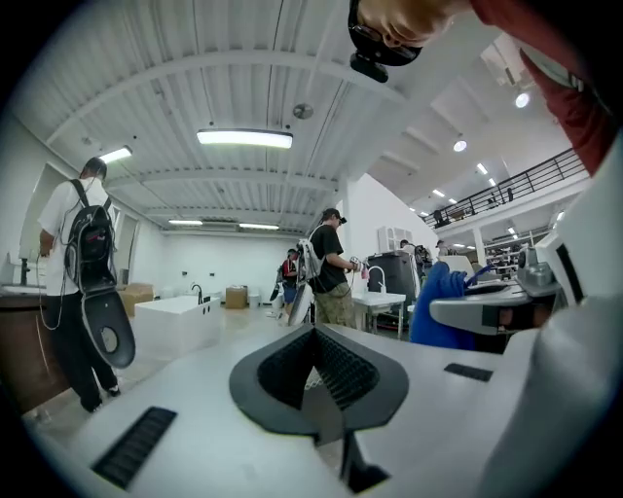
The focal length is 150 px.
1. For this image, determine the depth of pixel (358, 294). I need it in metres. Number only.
1.87
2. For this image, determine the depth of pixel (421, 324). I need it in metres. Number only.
0.14
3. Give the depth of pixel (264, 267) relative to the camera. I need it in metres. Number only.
4.88
